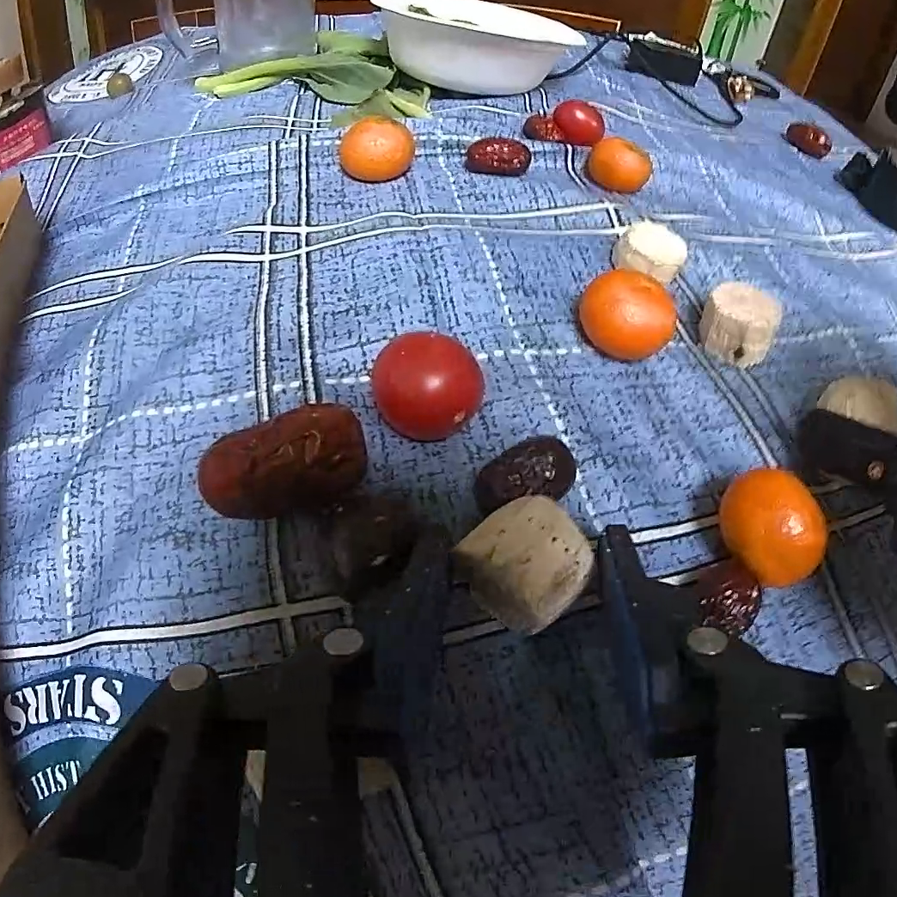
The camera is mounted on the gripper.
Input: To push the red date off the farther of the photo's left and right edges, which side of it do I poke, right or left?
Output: Left
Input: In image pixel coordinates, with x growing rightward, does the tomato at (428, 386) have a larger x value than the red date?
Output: Yes
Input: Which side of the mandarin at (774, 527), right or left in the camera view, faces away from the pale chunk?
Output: Right
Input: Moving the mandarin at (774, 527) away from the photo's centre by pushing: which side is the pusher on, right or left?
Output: Left
